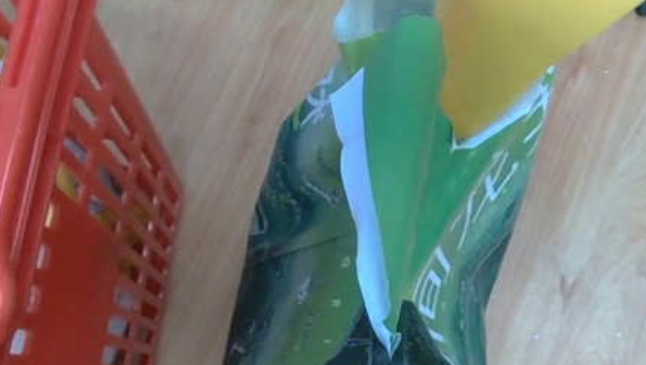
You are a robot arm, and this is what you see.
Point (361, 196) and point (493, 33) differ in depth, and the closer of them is point (361, 196).
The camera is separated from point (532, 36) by 15.3 centimeters.
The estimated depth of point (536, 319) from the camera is 40.0 centimeters.
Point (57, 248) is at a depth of 25.1 centimeters.
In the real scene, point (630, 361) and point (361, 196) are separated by 34.1 centimeters, point to point.
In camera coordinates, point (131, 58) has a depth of 48.1 centimeters.
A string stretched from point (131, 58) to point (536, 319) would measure 33.5 centimeters.
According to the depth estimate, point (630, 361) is 38.7 centimeters from the camera.
